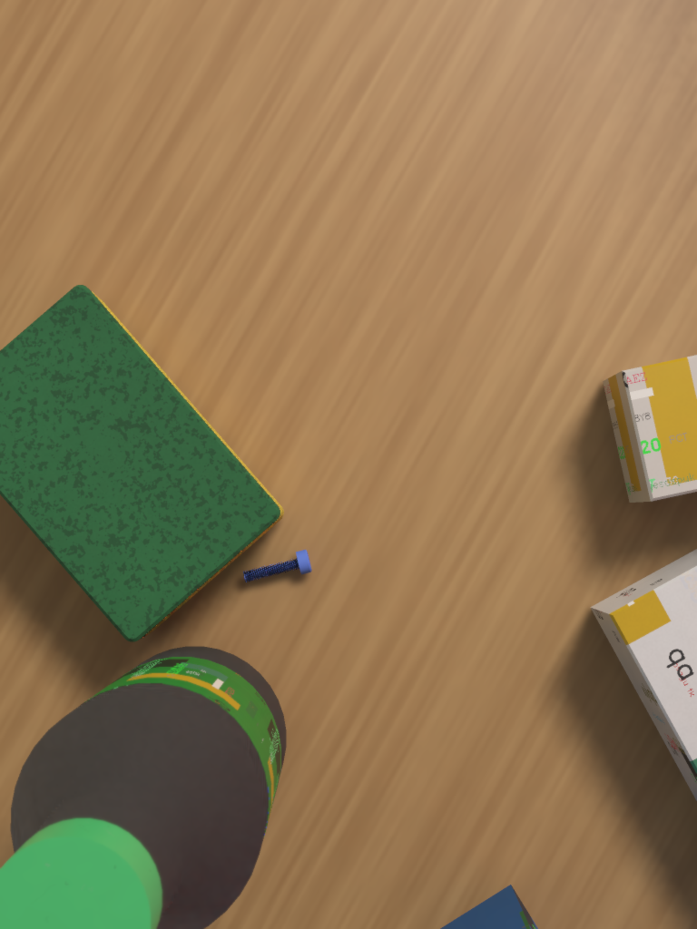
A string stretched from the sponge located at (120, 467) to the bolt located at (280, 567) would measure 64 millimetres.
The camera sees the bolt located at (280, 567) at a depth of 503 millimetres.
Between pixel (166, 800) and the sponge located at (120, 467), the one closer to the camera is pixel (166, 800).
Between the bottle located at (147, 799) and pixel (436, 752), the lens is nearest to the bottle located at (147, 799).
